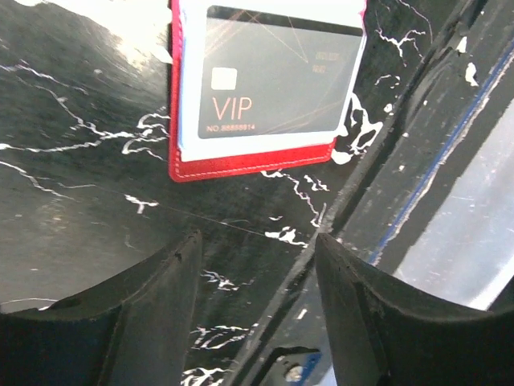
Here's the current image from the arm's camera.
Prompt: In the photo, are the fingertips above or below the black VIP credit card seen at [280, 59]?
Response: below

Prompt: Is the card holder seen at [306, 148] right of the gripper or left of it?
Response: right

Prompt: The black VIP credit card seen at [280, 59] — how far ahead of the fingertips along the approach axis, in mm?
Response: 65 mm

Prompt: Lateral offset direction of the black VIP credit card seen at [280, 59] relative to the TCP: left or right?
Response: right

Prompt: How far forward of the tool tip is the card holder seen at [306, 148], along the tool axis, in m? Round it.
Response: 0.07 m

